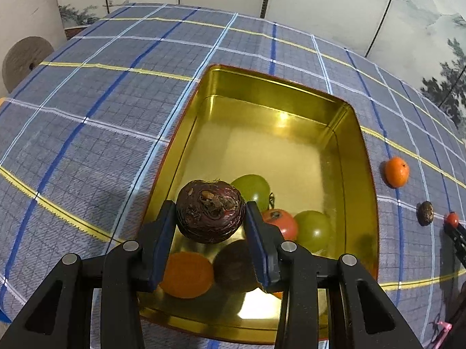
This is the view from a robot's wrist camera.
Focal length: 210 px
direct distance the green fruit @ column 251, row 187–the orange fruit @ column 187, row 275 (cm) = 8
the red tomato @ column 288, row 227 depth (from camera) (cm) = 13
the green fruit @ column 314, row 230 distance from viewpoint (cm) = 14
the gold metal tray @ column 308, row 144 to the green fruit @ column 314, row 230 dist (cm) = 12
